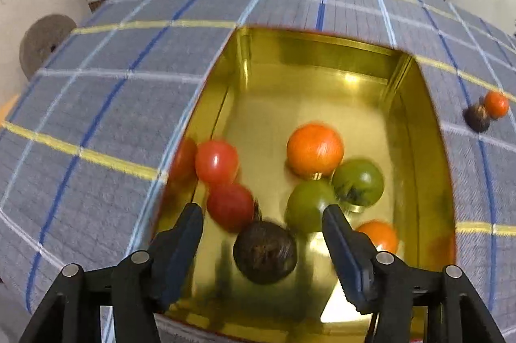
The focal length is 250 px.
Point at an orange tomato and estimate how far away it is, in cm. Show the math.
Pixel: (315, 148)
Opposite edges: (287, 153), (343, 146)
Size in pixels = √((343 - 287)² + (153 - 146)²) = 56 px
Actual size ≈ 4.0 cm
Depth = focal length · actual size / size in pixels = 250 · 4.0 / 56 = 17.9 cm
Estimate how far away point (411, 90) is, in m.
0.202
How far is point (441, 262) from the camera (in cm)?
11.4
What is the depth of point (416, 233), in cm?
15.7
